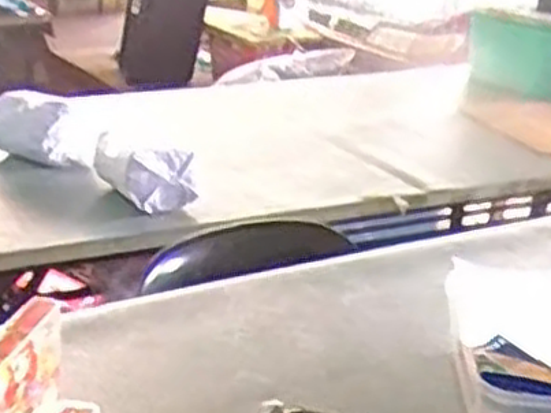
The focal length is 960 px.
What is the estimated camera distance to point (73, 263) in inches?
64.53

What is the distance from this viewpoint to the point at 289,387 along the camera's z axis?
83.7 cm

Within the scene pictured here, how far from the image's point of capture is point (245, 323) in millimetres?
972

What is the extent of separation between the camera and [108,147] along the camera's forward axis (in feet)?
5.928

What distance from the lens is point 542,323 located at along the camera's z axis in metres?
0.833

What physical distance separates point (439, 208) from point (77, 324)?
3.544 feet

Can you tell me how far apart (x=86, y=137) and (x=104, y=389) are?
1.219 meters

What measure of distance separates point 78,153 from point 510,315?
51.83 inches

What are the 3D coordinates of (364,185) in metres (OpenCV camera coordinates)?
(0.172, -0.040, 1.887)

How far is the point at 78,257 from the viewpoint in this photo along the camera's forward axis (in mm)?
1639

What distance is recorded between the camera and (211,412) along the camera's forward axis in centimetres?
80.4

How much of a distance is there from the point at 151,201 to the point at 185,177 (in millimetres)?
74

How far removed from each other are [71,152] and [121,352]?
3.729 ft

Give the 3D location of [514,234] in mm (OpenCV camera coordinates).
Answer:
(309, 37, 1261)

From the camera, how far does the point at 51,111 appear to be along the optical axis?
78.81 inches

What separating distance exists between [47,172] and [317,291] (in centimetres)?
106.3

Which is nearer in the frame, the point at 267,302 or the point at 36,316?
the point at 36,316

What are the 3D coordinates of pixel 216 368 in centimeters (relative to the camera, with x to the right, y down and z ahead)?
(-5.4, 15.0, 88.2)

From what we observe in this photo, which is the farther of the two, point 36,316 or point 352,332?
point 352,332

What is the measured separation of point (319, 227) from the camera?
1794 mm
